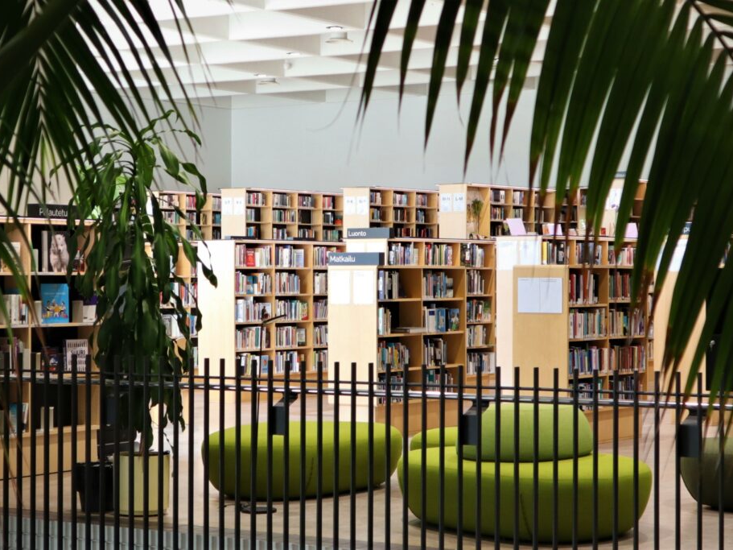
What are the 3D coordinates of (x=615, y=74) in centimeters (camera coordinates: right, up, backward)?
(17, 13, -72)

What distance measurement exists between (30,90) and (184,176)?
4.77 meters

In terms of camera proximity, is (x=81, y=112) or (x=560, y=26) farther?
(x=81, y=112)

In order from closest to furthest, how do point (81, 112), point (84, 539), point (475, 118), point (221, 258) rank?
1. point (475, 118)
2. point (81, 112)
3. point (84, 539)
4. point (221, 258)

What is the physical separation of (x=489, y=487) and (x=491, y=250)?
27.9 ft

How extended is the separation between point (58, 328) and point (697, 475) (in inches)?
200

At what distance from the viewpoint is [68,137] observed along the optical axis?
117cm

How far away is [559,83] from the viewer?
72 cm

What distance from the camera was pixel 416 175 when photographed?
23502 millimetres

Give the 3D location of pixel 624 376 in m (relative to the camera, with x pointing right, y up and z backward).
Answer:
(3.00, -1.18, -12.69)

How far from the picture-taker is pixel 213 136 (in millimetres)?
25202

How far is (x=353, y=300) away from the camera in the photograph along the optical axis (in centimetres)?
1176

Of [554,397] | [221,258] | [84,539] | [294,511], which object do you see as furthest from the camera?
[221,258]

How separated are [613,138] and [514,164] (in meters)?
21.6

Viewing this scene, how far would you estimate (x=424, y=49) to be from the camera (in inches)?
736

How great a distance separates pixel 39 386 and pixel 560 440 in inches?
147

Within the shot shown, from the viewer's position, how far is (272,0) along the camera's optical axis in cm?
1462

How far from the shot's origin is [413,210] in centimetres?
2163

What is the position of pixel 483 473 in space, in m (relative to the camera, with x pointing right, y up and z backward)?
(0.67, -1.13, -6.19)

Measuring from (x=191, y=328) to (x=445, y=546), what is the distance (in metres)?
8.81

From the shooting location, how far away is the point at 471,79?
70.0 feet

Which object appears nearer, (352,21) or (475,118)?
(475,118)

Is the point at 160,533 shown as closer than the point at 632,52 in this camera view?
No
